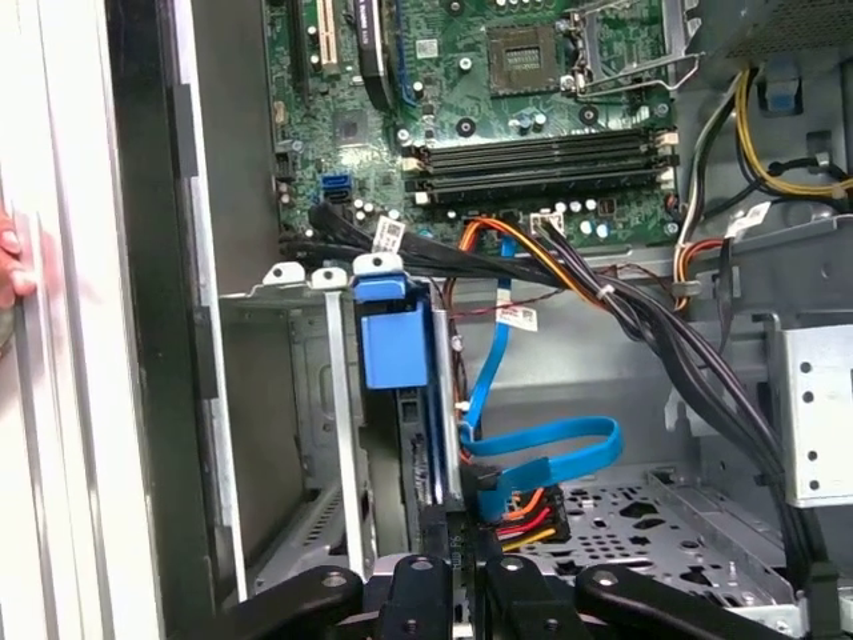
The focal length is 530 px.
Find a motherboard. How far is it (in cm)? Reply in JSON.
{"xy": [428, 114], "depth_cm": 32.6}
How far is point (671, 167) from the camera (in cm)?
30.0
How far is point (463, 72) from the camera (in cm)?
32.5
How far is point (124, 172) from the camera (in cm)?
17.5
